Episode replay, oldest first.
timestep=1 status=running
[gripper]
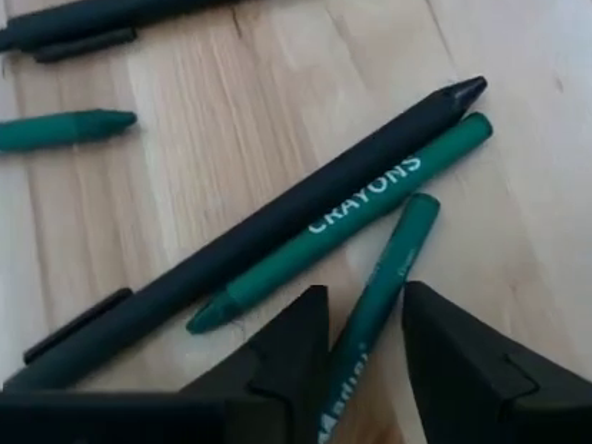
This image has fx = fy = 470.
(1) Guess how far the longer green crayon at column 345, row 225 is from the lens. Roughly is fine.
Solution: 111 millimetres
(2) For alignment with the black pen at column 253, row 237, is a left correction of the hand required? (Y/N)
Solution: Y
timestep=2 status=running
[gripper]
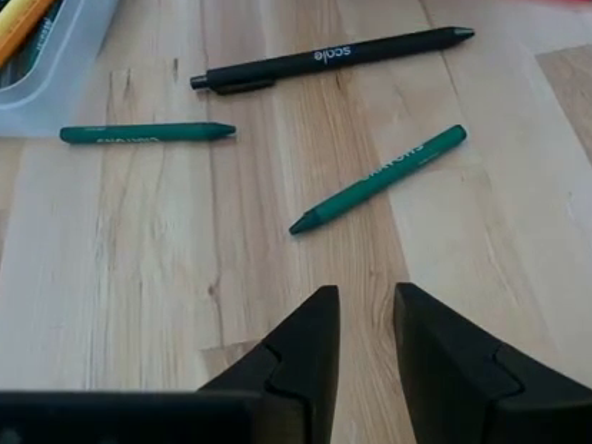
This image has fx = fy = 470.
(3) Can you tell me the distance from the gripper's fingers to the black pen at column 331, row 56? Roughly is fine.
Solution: 160 millimetres
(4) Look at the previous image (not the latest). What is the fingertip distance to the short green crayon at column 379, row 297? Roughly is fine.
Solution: 4 millimetres
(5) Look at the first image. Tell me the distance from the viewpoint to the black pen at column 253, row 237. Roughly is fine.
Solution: 111 millimetres
